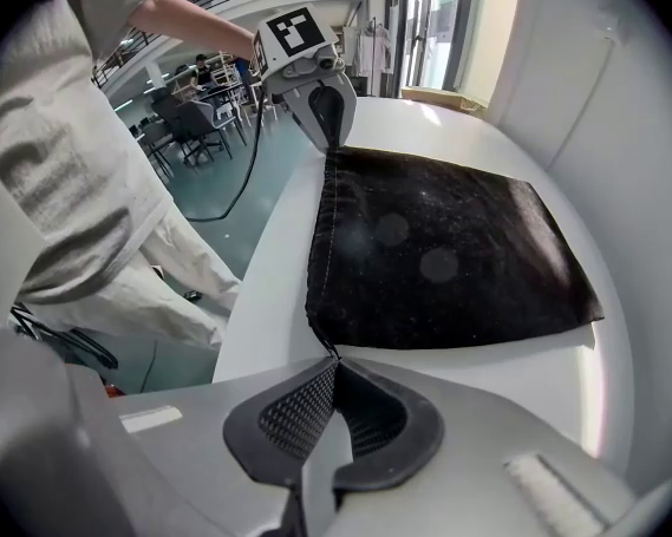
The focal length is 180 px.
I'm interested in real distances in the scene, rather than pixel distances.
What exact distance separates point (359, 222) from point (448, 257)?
0.085 meters

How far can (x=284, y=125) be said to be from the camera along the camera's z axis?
2.390 m

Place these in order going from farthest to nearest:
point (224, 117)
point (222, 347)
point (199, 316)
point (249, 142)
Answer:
point (249, 142)
point (224, 117)
point (199, 316)
point (222, 347)

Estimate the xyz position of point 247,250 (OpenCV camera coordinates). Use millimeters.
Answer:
(-609, -122, 1148)

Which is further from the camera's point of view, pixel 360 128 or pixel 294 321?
pixel 360 128

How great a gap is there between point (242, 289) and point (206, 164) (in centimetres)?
277.1

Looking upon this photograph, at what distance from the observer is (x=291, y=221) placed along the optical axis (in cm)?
17.4

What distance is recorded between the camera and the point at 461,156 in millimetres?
249

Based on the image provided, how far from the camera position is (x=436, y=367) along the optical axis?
105 millimetres

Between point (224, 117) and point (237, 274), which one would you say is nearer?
point (237, 274)

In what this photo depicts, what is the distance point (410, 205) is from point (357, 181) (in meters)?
0.066

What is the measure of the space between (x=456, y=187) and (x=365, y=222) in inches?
5.66

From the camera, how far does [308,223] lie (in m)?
0.171

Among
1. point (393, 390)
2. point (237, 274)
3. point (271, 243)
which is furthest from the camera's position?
point (237, 274)

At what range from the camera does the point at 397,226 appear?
15.8 cm

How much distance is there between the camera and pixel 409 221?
0.528 feet

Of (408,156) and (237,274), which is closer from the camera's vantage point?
(408,156)

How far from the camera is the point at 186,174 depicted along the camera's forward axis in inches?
71.56

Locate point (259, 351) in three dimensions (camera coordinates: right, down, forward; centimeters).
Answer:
(-5.5, 5.9, 11.5)

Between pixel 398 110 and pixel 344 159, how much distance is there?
1.338ft

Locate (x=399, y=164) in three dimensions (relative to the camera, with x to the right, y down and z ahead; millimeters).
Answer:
(84, -137, 208)

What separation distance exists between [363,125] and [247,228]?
1182 millimetres

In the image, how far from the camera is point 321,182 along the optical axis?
20.6 centimetres
